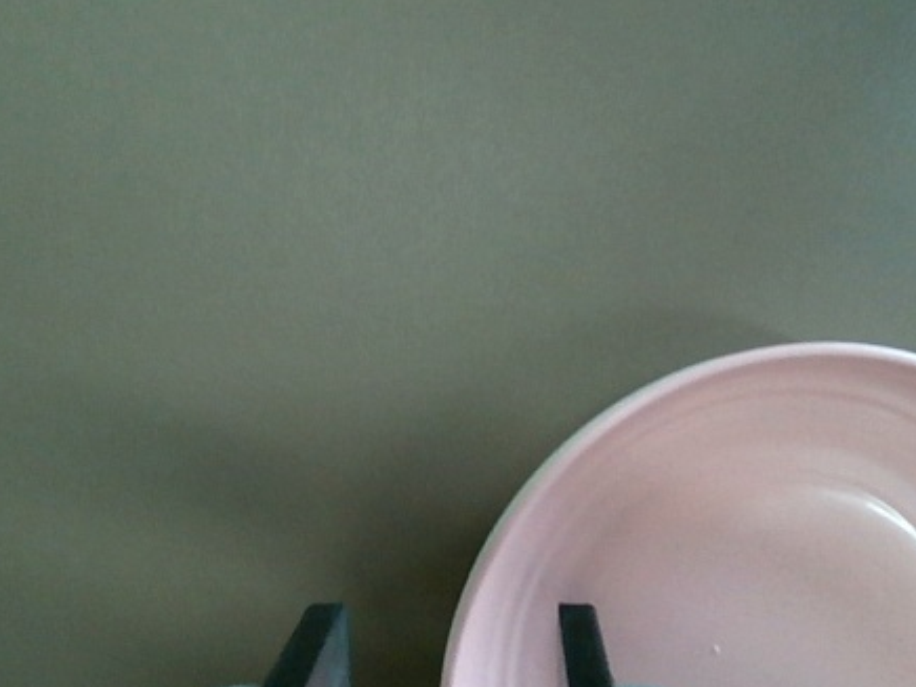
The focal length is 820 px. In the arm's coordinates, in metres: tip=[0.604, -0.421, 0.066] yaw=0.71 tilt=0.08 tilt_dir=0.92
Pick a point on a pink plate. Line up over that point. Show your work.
Pink plate: at (845, 540)
Where the gripper would land: (444, 540)
Error right in the image ≈ 0.115 m
Error up in the image ≈ -0.003 m
Image right, in the arm's axes = (cos(yaw), sin(yaw)) = (cos(0.71), sin(0.71)) = (0.758, 0.652)
Image up, in the arm's axes = (-sin(yaw), cos(yaw)) = (-0.652, 0.758)
Move = error right · image right + error up · image up = 0.115 · (0.758, 0.652) + (-0.003) · (-0.652, 0.758) = (0.089, 0.073) m
Goal = tip + move = (0.604, -0.421) + (0.089, 0.073) = (0.693, -0.348) m
Length of the move = √(0.089² + 0.073²) = 0.115 m
Already lined up (within 0.02 m)? 0.115 ≥ 0.02, so no
